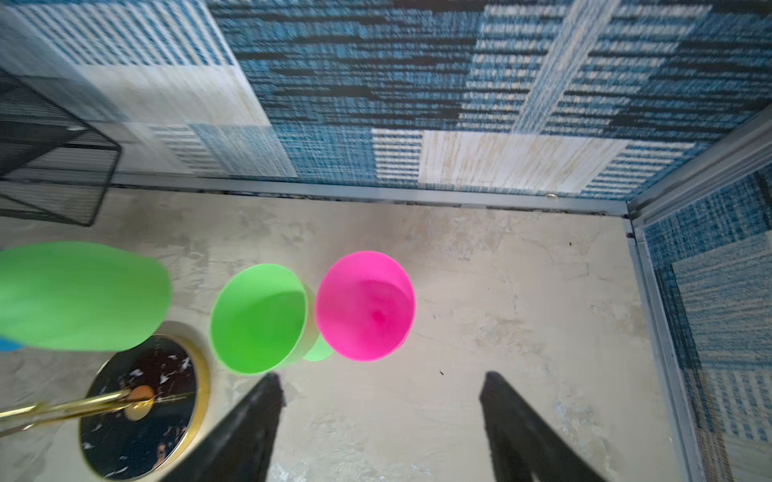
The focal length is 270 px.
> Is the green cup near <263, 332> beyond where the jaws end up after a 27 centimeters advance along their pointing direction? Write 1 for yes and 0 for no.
0
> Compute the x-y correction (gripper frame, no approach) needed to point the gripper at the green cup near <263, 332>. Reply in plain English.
To line the gripper up with the green cup near <263, 332> in its own frame, it should move 11.5 centimeters to the left and 11.3 centimeters down.
